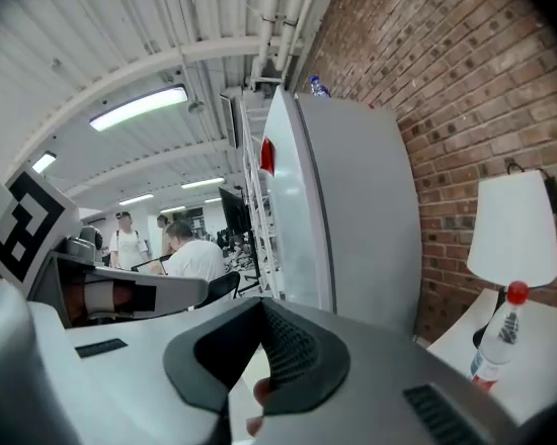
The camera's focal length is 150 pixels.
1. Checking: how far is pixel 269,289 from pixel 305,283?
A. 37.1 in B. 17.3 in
A.
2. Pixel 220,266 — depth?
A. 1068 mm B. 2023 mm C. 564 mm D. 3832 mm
A.
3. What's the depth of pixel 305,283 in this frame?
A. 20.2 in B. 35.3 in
A.
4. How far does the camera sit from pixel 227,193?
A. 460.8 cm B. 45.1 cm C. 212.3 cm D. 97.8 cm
C.
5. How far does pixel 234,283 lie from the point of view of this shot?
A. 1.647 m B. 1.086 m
B.
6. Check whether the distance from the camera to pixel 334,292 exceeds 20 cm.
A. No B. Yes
B.
